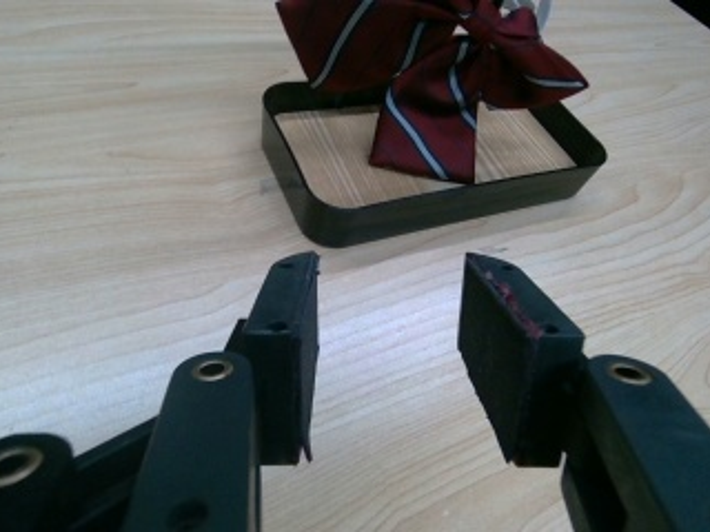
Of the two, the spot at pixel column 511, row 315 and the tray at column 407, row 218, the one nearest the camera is the spot at pixel column 511, row 315.
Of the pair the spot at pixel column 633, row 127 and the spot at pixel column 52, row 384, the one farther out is the spot at pixel column 633, row 127.
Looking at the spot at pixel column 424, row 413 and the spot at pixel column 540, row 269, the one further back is the spot at pixel column 540, row 269.
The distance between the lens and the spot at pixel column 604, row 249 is 0.293m.
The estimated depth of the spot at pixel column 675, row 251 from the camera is 0.307m.
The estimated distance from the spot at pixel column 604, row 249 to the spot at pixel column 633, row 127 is 0.154m.
